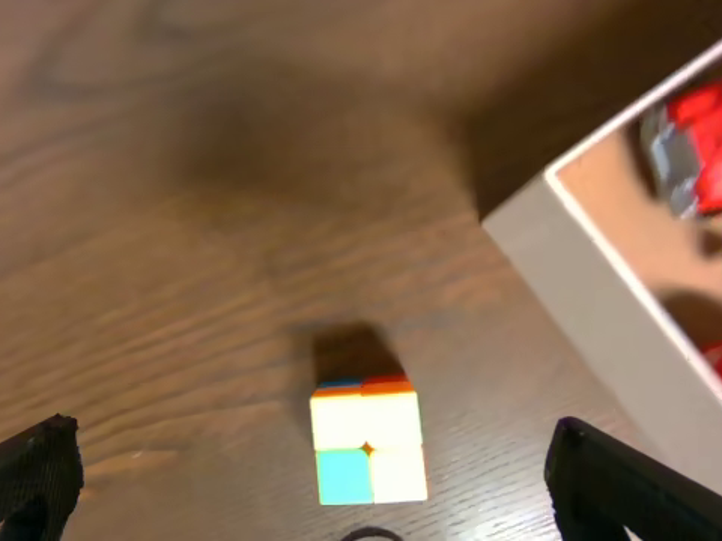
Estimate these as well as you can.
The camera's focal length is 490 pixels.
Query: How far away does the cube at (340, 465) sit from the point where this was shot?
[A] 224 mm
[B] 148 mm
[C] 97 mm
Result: A
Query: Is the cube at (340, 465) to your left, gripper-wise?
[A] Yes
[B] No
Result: B
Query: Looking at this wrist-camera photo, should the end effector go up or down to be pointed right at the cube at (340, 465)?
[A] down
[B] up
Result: A
